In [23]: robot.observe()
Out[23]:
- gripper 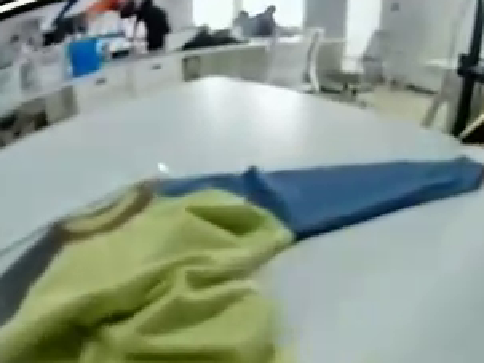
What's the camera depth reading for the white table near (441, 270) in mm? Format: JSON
{"value_mm": 239}
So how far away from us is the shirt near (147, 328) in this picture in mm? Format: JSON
{"value_mm": 183}
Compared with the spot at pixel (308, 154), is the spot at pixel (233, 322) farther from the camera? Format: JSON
{"value": false}
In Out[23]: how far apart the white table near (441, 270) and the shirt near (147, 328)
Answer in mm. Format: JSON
{"value_mm": 231}
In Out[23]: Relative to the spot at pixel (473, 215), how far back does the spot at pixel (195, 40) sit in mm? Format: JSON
{"value_mm": 2246}
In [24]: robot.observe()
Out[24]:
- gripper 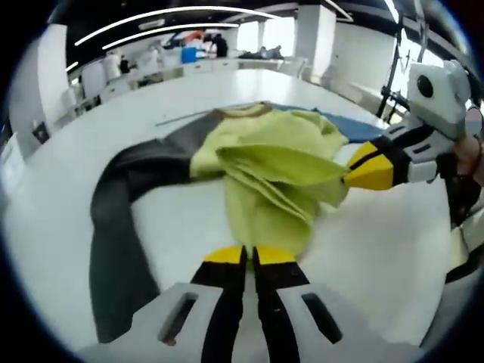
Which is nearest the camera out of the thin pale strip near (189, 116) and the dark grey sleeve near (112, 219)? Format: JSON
{"value": "dark grey sleeve"}
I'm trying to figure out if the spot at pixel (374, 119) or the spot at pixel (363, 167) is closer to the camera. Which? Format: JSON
{"value": "spot at pixel (363, 167)"}
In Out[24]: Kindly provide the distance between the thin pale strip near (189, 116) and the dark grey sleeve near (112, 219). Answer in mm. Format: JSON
{"value_mm": 250}
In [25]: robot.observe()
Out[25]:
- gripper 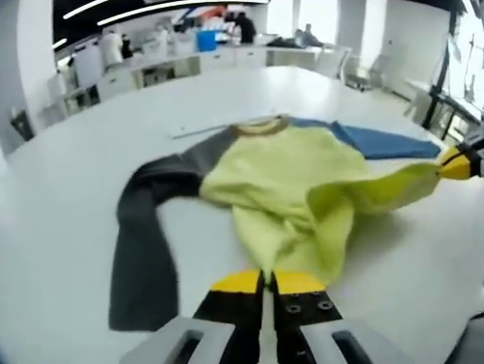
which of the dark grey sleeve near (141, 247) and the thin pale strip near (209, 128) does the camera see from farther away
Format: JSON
{"value": "thin pale strip"}
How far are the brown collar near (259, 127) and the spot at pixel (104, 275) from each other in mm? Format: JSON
{"value_mm": 390}
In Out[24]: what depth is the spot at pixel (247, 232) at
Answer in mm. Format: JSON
{"value_mm": 128}
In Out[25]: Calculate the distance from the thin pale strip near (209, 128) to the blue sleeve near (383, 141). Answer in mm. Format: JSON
{"value_mm": 402}
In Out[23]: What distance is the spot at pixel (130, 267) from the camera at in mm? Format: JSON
{"value_mm": 277}
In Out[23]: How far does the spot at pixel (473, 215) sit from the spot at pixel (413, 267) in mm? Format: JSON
{"value_mm": 131}
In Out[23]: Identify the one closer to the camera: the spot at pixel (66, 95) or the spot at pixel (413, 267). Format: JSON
{"value": "spot at pixel (413, 267)"}
